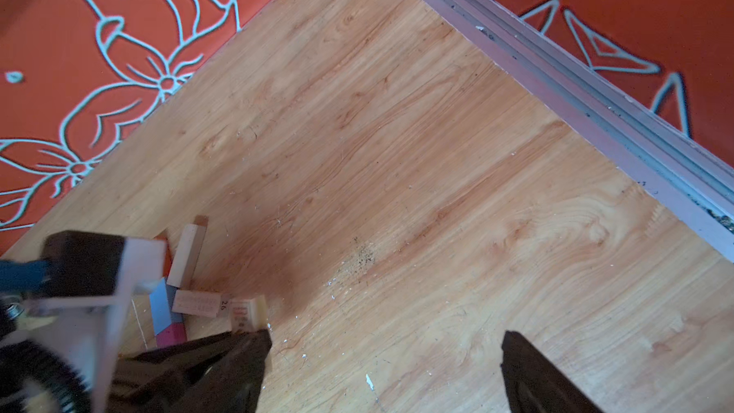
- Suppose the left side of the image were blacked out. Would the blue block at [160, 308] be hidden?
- Yes.
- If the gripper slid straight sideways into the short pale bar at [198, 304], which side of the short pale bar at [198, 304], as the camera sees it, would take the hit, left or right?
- Right.
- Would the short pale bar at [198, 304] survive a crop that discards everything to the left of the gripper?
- No.
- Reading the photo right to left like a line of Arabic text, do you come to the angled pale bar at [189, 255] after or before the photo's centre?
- After.
